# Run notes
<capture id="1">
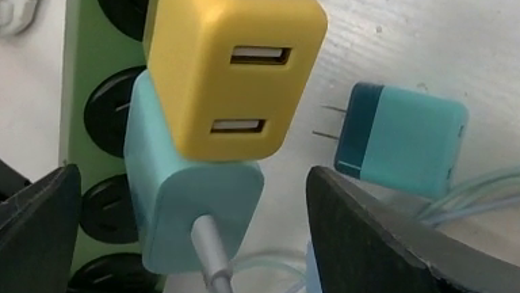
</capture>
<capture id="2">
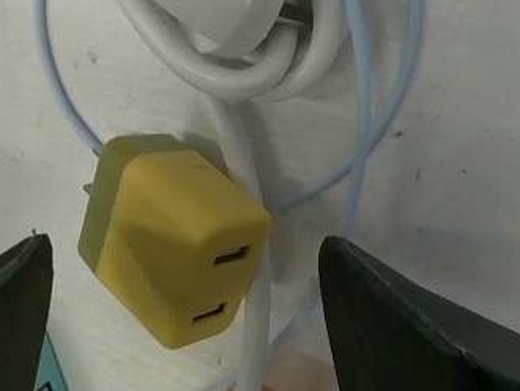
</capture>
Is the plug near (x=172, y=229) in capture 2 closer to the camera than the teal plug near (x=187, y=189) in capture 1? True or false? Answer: false
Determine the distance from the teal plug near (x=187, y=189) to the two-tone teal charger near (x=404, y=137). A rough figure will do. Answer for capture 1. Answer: 125 mm
